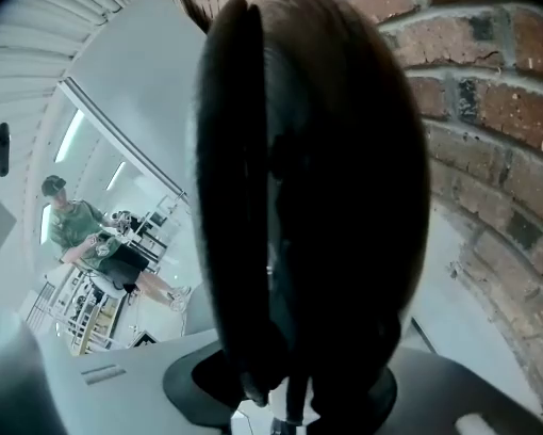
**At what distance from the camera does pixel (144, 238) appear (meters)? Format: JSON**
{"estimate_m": 3.25}

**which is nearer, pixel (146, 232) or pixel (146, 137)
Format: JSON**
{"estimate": "pixel (146, 137)"}

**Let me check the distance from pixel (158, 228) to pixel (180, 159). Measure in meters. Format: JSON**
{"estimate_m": 3.83}

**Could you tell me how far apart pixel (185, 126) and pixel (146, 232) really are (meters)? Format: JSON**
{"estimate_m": 3.80}

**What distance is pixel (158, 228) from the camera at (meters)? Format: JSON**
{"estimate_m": 3.57}

